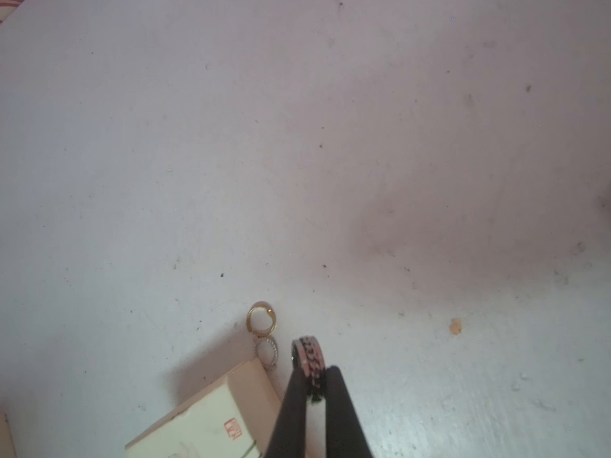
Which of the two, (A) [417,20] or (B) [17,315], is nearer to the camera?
(A) [417,20]

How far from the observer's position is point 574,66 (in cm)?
12.9

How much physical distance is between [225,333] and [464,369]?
0.485 ft

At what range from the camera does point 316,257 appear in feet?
0.554

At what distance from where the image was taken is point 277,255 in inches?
7.01

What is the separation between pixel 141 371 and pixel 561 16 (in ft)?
1.102

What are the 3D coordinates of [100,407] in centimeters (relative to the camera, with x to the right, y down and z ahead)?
(-16.5, 13.5, 22.4)

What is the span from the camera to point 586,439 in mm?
119

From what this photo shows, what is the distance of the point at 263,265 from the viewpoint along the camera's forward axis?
0.594ft

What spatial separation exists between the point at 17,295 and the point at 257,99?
0.293 metres

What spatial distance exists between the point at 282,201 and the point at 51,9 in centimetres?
32.2

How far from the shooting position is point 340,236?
164mm

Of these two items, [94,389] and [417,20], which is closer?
[417,20]

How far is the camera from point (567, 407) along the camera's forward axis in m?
0.122

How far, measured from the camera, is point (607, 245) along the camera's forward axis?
12.0cm

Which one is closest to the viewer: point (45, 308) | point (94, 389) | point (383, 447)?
point (383, 447)

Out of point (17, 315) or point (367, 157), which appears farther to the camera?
point (17, 315)

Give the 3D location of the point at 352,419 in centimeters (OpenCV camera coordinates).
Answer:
(1.2, 4.6, 6.9)

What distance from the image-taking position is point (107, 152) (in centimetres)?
23.9

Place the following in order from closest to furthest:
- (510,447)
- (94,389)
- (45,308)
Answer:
(510,447) → (94,389) → (45,308)

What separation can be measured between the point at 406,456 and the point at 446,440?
0.077 ft

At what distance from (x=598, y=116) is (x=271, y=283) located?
0.192m

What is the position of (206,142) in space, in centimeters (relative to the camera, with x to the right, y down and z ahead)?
(-7.3, -6.0, 20.4)
